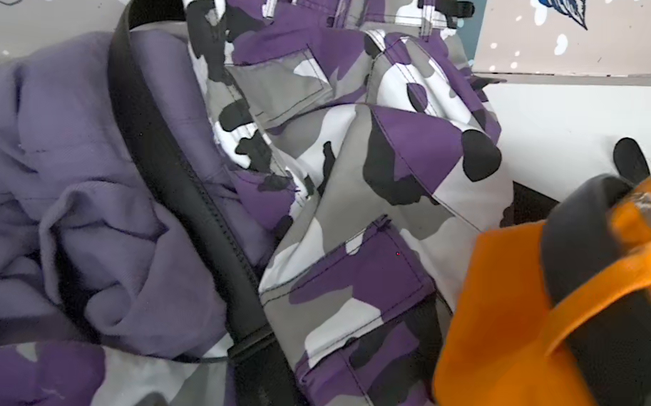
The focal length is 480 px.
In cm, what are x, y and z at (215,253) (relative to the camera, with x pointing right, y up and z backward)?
(-7.4, -3.1, -36.8)

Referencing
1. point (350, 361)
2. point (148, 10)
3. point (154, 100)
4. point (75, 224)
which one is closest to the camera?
point (350, 361)

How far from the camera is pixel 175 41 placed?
0.426 m

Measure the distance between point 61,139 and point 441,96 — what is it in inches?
10.86

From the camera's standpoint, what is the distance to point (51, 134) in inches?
13.78

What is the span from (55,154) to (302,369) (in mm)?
212

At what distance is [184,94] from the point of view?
0.385 metres

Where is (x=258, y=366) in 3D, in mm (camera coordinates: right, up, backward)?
(-40, -98, -341)

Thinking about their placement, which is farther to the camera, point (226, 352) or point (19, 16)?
point (19, 16)

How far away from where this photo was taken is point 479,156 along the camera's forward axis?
34.7cm

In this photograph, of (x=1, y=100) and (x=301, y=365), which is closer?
(x=301, y=365)

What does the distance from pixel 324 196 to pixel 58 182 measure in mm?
176

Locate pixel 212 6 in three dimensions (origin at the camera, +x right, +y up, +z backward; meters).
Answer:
(-0.082, 0.141, -0.367)

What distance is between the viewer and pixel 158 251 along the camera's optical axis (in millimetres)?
334

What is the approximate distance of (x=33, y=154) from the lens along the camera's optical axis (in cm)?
35.7

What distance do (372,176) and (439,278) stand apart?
8.7cm

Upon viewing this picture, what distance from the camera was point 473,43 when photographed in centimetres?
55.8

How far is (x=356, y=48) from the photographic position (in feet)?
1.350

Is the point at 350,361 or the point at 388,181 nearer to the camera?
the point at 350,361

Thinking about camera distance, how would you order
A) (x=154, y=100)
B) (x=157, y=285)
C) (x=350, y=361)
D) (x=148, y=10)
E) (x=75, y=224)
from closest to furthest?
(x=350, y=361)
(x=157, y=285)
(x=75, y=224)
(x=154, y=100)
(x=148, y=10)

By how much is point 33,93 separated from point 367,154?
224 mm

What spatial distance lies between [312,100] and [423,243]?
0.167 m

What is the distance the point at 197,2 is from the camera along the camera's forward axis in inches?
14.40
